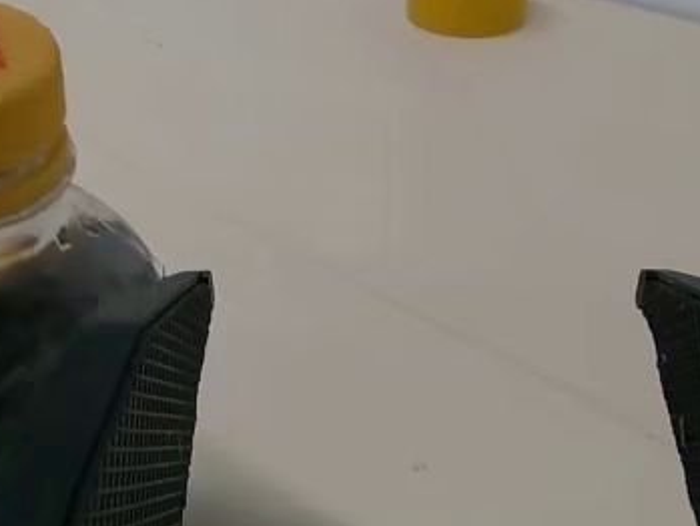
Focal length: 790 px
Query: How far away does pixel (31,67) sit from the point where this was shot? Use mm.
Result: 127
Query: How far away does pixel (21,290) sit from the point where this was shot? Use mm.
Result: 143
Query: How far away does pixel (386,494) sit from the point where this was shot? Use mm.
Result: 261
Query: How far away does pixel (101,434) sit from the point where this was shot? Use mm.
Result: 66
